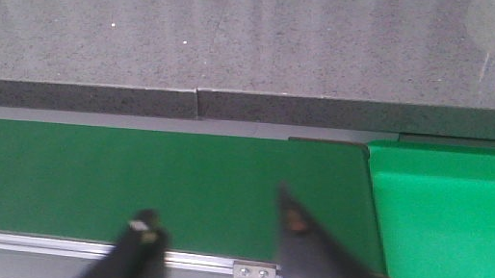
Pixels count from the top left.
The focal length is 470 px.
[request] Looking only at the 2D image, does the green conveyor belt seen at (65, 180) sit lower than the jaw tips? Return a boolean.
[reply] False.
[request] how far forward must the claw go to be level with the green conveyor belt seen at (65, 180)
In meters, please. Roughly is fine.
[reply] 0.29 m along the approach axis.
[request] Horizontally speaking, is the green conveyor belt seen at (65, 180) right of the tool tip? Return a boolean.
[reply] false
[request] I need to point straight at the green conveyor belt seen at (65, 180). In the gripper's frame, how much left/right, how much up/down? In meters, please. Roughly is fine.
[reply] Go 0.14 m to the left and 0.15 m down.
